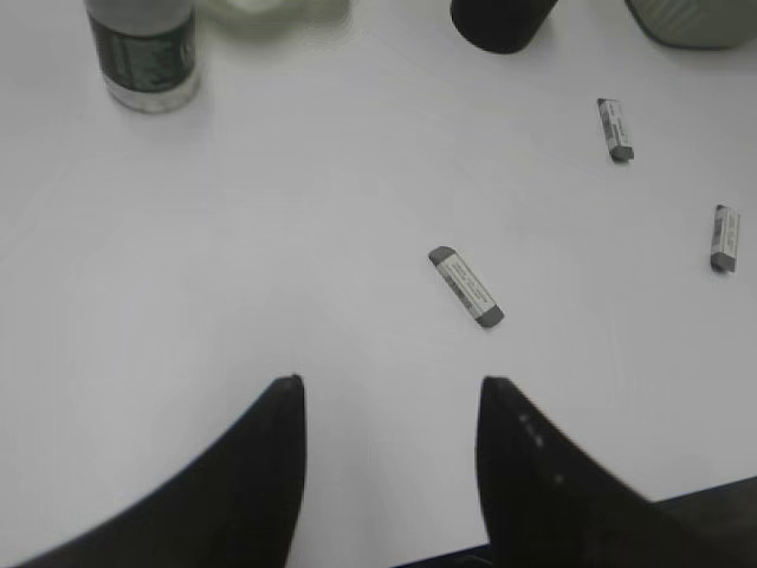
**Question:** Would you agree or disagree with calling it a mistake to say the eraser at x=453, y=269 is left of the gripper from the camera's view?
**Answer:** agree

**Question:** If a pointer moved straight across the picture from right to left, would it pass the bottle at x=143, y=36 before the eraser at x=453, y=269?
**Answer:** no

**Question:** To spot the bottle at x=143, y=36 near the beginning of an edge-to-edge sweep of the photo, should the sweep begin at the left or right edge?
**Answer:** left

